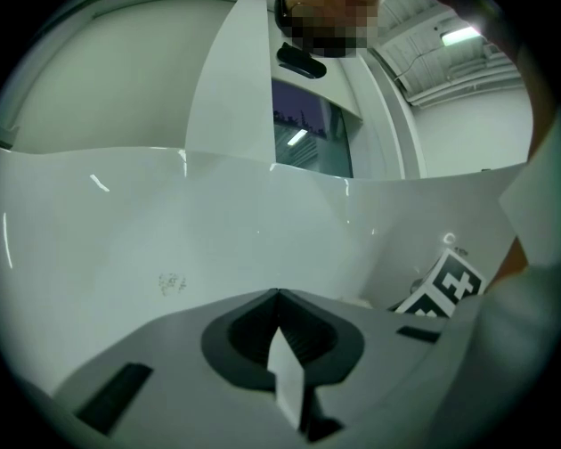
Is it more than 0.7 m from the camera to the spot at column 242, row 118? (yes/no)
No.
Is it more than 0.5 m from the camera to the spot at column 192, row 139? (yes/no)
No.
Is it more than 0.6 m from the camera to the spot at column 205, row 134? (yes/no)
No.
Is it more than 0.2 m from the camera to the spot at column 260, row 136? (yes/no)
Yes.
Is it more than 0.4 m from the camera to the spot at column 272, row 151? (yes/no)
No.
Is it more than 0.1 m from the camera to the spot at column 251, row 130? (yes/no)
Yes.
